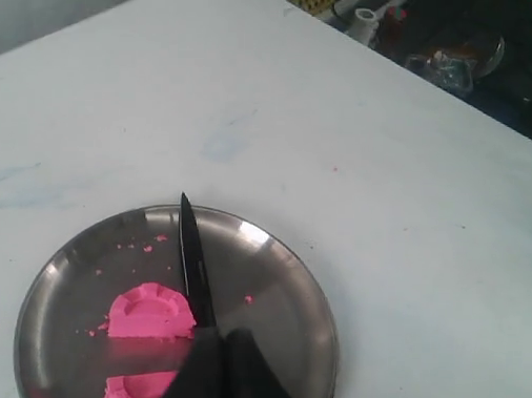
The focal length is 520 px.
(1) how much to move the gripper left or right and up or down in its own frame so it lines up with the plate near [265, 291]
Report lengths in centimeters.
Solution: Right: 4.2 cm, then down: 15.0 cm
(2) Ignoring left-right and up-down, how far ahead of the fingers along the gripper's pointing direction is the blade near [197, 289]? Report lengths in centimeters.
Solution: Roughly 31.6 cm
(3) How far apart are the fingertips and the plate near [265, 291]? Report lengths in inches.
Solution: Roughly 14.2 in
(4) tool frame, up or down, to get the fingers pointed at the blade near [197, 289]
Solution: Down
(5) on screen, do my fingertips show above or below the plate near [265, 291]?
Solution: Below
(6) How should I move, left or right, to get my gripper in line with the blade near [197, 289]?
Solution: Left
